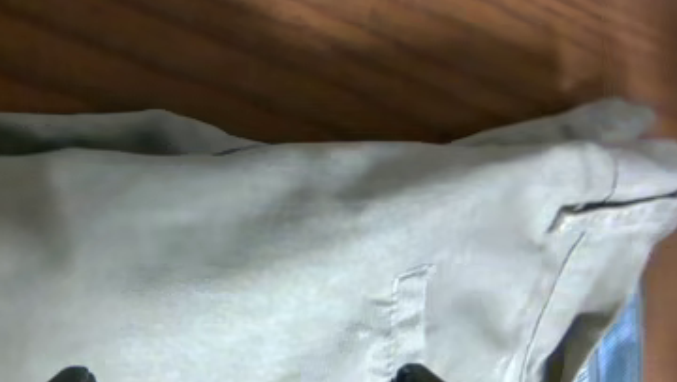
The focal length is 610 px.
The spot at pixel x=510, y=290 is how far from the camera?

26.8 cm

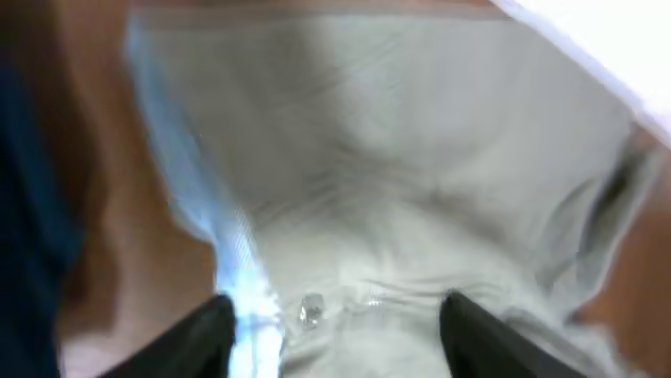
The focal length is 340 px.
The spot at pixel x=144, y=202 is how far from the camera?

17.8 cm

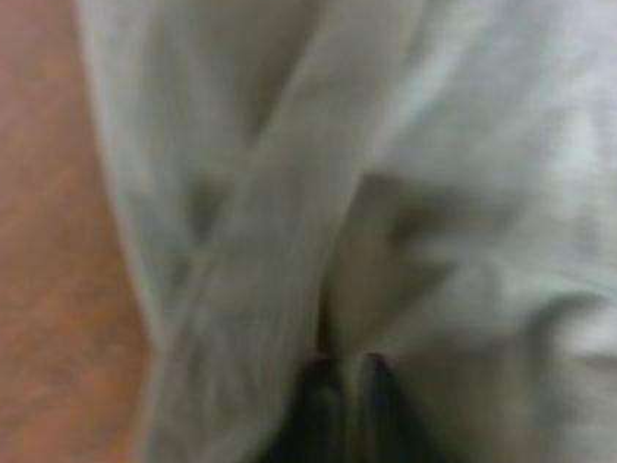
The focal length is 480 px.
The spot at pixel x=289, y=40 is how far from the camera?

13.6 cm

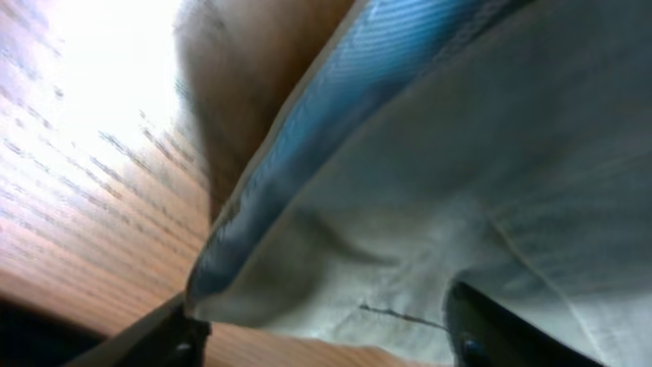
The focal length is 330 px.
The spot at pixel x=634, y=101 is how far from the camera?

6.5 cm

